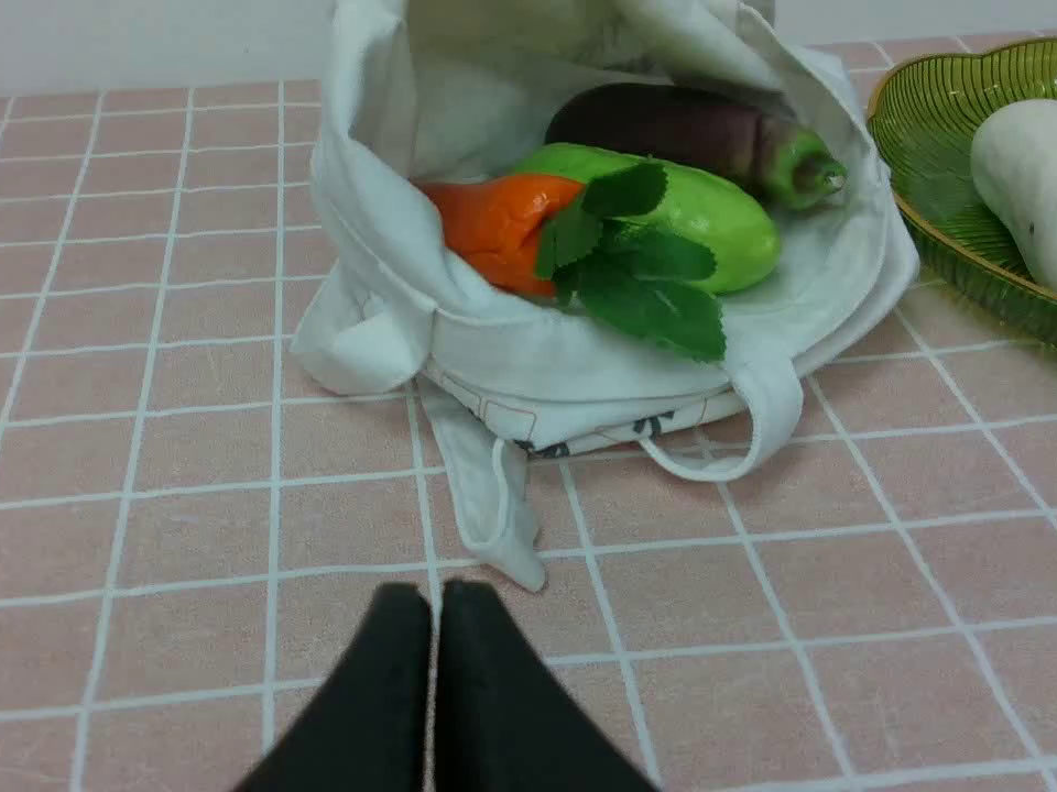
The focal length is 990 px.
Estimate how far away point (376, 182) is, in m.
0.266
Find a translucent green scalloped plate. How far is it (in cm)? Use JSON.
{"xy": [940, 91], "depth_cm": 46.1}
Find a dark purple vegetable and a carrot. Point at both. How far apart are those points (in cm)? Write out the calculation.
Dark purple vegetable: at (666, 122), depth ~ 37.1 cm
Carrot: at (494, 212), depth ~ 30.4 cm
Gap across the image ~ 8.3 cm
Depth gap = 37.1 - 30.4 = 6.7 cm
Distance = sqrt(gap across the image**2 + depth gap**2) = sqrt(8.3**2 + 6.7**2) = 10.7 cm
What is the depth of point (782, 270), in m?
0.345
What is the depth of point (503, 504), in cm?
29.3
